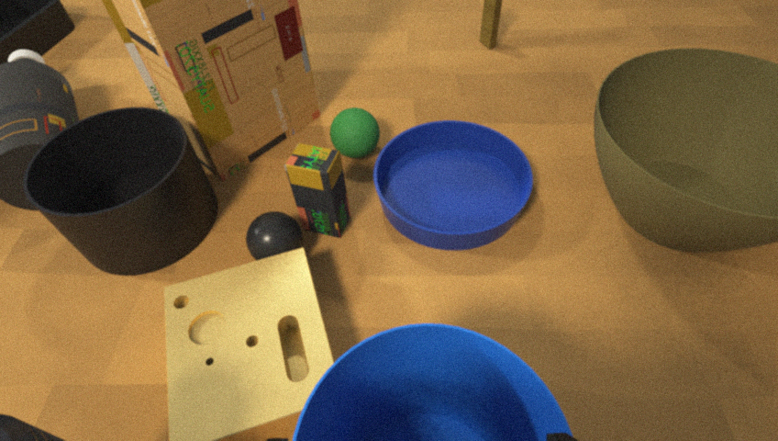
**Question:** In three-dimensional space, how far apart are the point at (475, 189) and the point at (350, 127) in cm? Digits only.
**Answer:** 11

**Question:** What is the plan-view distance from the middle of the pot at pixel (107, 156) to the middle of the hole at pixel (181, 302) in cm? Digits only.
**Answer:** 11

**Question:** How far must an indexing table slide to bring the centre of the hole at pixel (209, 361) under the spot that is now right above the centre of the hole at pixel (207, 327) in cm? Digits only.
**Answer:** 2

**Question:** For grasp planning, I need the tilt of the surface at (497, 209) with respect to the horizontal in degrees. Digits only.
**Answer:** 0

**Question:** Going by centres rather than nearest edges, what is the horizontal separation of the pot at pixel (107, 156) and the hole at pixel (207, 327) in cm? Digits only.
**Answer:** 14

